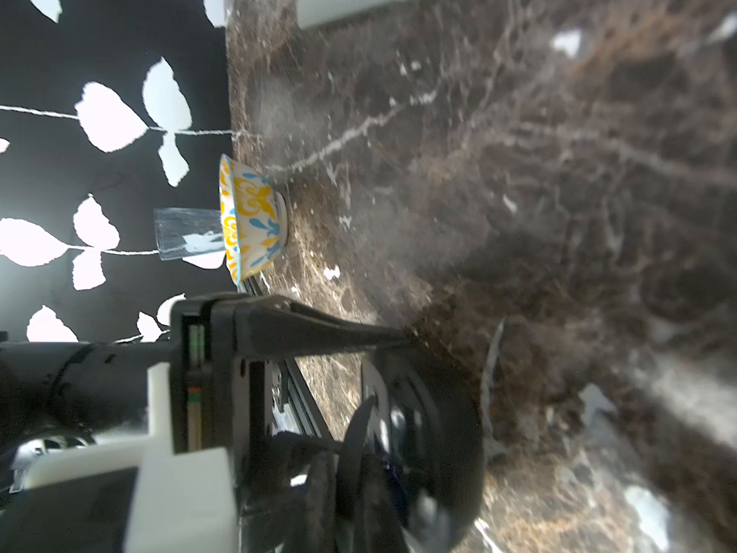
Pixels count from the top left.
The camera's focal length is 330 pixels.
As for the spot at pixel (475,375) and the spot at pixel (327,481), the farther away is the spot at pixel (475,375).
A straight line from the spot at pixel (38,520) to the spot at pixel (475,375) would be thirteen centimetres long.
The Euclidean distance from the spot at pixel (29,483) to the spot at pixel (691,493) measures fifteen centimetres.
Measured from the camera, the spot at pixel (29,483) is seven centimetres away.
Between the spot at pixel (691,493) and the spot at pixel (335,202), the lens is nearest to the spot at pixel (691,493).
Relative to the camera, the spot at pixel (37,426) is deeper than the spot at pixel (38,520) by seven centimetres.
The actual distance between the spot at pixel (335,202) and the spot at pixel (327,481) is close to seventeen centimetres.
